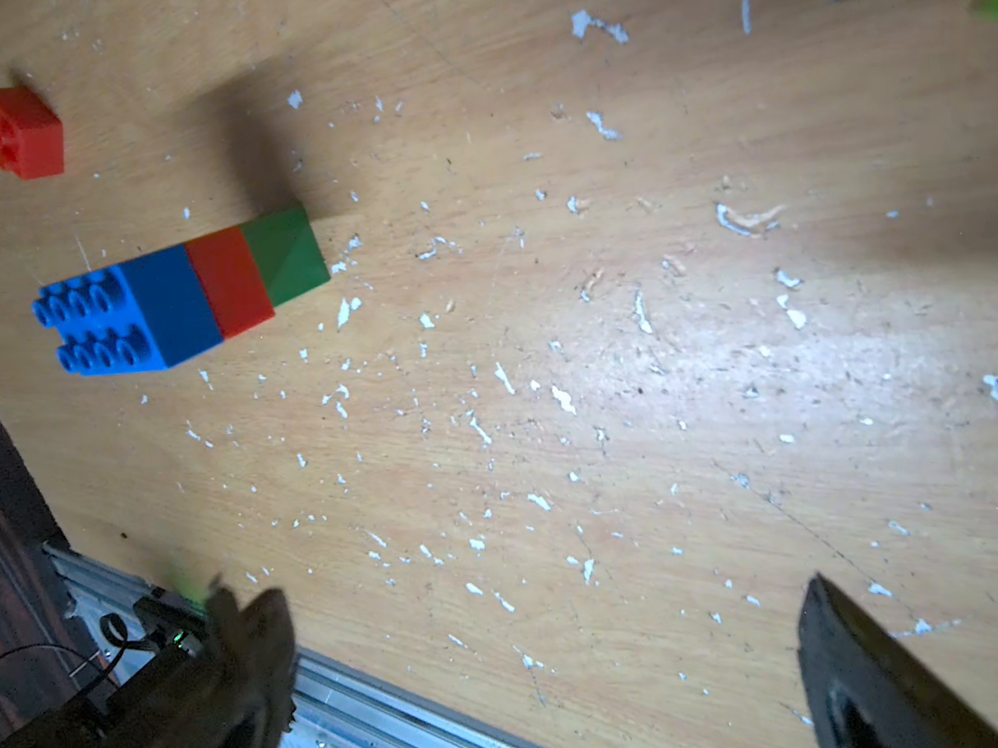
What advance is still needed to bring the fingertips level with the lime brick near [279, 237]?
(a) 8 cm
(b) 13 cm
(c) 3 cm
(d) 5 cm

b

Left/right offset of the lime brick near [279, 237] with respect to the end effector?
(a) left: 10 cm
(b) right: 10 cm

a

